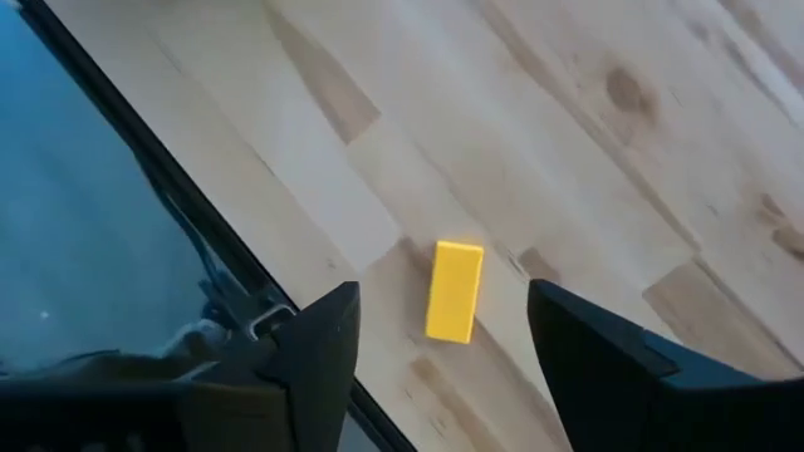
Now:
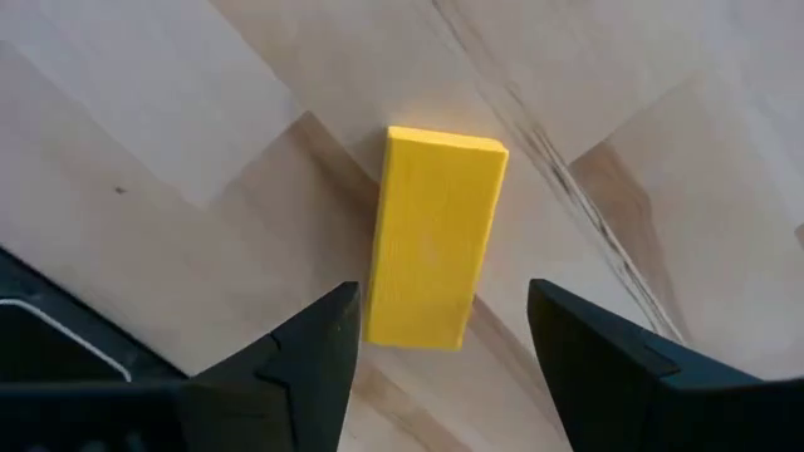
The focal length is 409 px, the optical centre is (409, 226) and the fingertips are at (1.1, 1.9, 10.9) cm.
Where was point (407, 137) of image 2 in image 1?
[444, 245]
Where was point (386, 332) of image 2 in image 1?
[434, 329]
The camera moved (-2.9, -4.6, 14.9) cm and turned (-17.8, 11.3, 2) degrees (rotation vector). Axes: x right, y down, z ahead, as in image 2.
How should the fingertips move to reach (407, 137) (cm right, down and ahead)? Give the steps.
In image 1: (444, 245)
Lens distortion: small
Corrected for the turn = (444, 245) rotated by (17.8, -11.3, -2) degrees = (361, 115)
Parallax in x = 361 - 407 = -46 px
Pixels from centre = 361 - 409 = -48 px
Depth = (focal length × move right - pixels from centre × move ahead) / parallax = (409 × (-2.9) - (-48) × 14.9) / (-46) = (-1186.1 - (-715.2)) / (-46) = -470.9 / (-46) = 10.2 cm
Right of the camera = (x - centre x) × depth / focal length = (407 - 409) × 10.2 / 409 = 0.0 cm
Down from the camera = (y - centre y) × depth / focal length = (137 - 226) × 10.2 / 409 = -2.2 cm
Offset = (right, down, depth) - fingertips = (0.0, -2.2, 10.2) - (1.1, 1.9, 10.9) = (-1.1, -4.1, -0.7) cm
Between the fingers? no
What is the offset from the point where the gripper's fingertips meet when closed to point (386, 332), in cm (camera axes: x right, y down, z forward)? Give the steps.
In image 1: (434, 329)
Lens distortion: small
Corrected for the turn = (434, 329) rotated by (17.8, -11.3, -2) degrees = (354, 200)
Parallax in y = 200 - 332 = -132 px
Pixels from centre = 200 - 226 = -26 px
Depth = (focal length × move down - pixels from centre × move ahead) / parallax = (409 × (-4.6) - (-26) × 14.9) / (-132) = (-1881.4 - (-387.4)) / (-132) = -1494 / (-132) = 11.3 cm
Right of the camera = (x - centre x) × depth / focal length = (386 - 409) × 11.3 / 409 = -0.6 cm
Down from the camera = (y - centre y) × depth / focal length = (332 - 226) × 11.3 / 409 = 2.9 cm
Offset = (right, down, depth) - fingertips = (-0.6, 2.9, 11.3) - (1.1, 1.9, 10.9) = (-1.7, 1.0, 0.4) cm
Between the fingers? maybe
